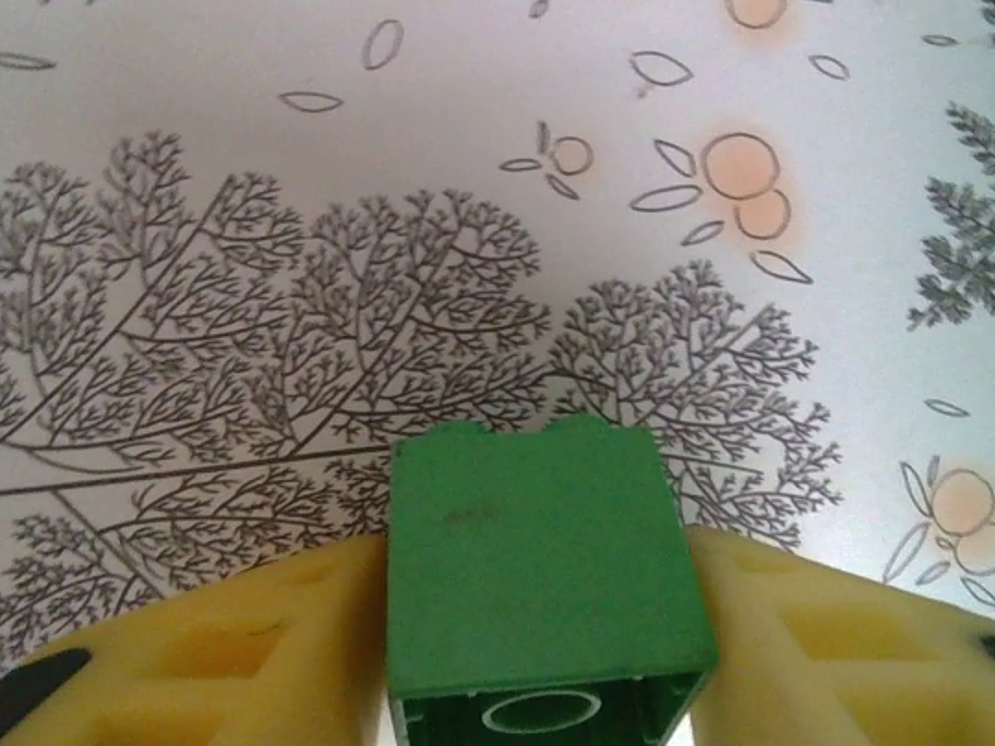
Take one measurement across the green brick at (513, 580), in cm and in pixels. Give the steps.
Actual span ~ 3.2 cm
Endpoints: (388, 580), (698, 580)
Span in the image = 698 - 388 = 310 px
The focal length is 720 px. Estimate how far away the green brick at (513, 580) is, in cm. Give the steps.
Distance = focal length * actual span / span in the image = 720 * 3.2 / 310 = 7.4 cm
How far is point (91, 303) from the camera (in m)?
0.092
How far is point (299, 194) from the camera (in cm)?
9.5
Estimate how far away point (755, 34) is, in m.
0.104
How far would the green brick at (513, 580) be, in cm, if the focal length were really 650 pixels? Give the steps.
Distance = focal length * actual span / span in the image = 650 * 3.2 / 310 = 6.7 cm
